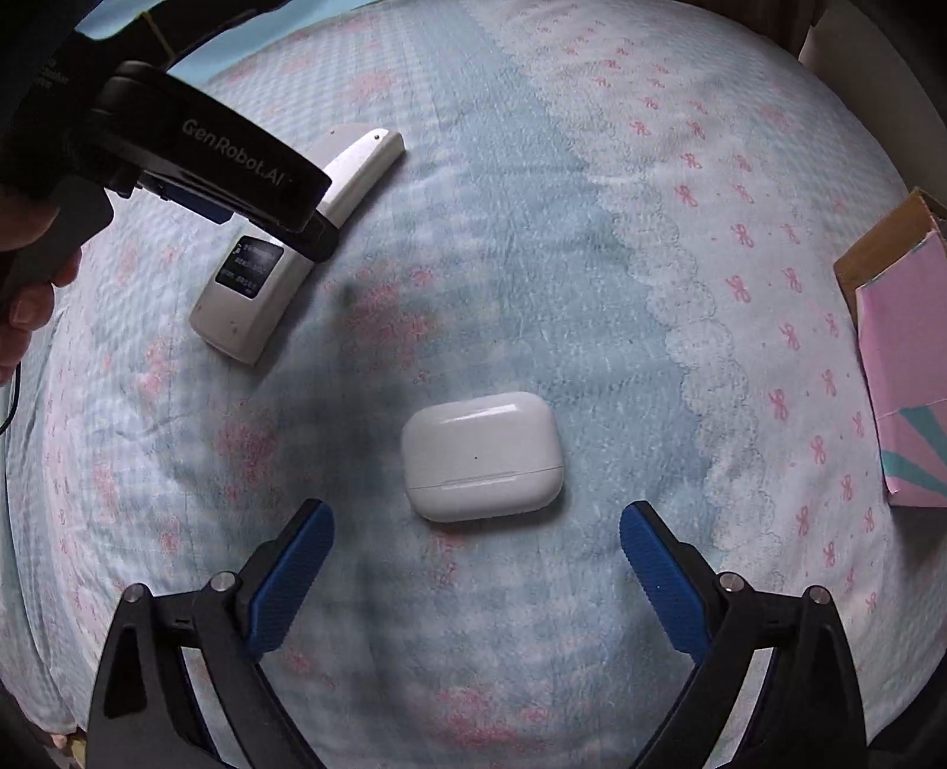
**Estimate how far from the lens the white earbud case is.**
12.4 centimetres

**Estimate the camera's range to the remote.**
14.6 centimetres

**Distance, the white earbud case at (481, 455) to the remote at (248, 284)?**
13.8 centimetres

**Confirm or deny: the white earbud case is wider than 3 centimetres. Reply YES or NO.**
YES

